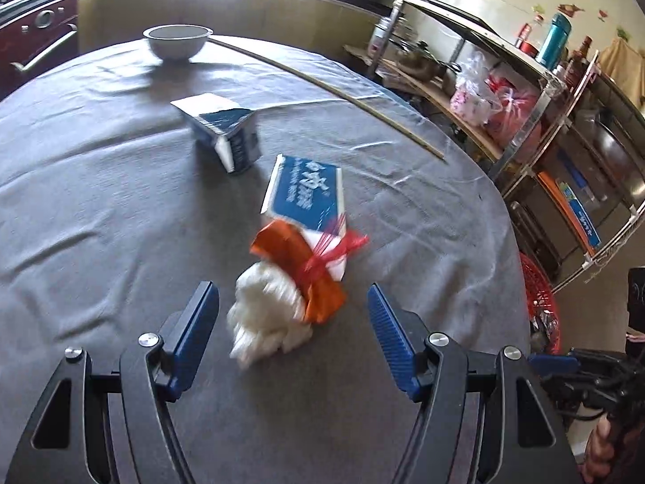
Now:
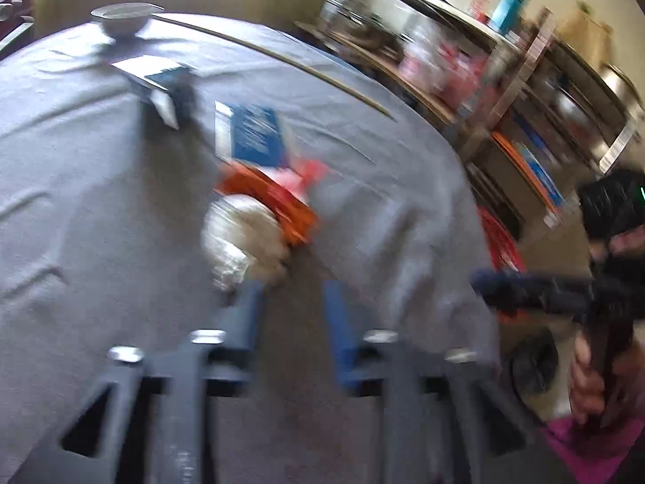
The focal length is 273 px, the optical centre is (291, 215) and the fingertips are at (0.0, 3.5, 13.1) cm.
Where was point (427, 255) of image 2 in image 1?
[471, 313]
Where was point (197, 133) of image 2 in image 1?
[257, 180]
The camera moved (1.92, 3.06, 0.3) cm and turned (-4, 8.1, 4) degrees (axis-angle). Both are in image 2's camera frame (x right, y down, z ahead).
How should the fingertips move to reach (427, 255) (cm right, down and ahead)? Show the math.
In image 1: (471, 313)
Lens distortion: too large to triangulate
Depth ≈ 23.7 cm
Right of the camera ≈ 13.1 cm
Down from the camera ≈ 3.8 cm
Offset = (right, down, depth) − fingertips = (13.1, 3.8, 23.7) − (0.0, 3.5, 13.1) = (13.1, 0.3, 10.6) cm
Between the fingers? no
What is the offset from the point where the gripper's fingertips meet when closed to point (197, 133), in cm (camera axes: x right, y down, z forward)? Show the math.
In image 1: (257, 180)
Lens distortion: too large to triangulate
Depth ≈ 23.7 cm
Right of the camera ≈ -8.8 cm
Down from the camera ≈ -7.7 cm
Offset = (right, down, depth) − fingertips = (-8.8, -7.7, 23.7) − (0.0, 3.5, 13.1) = (-8.8, -11.2, 10.6) cm
Between the fingers? no
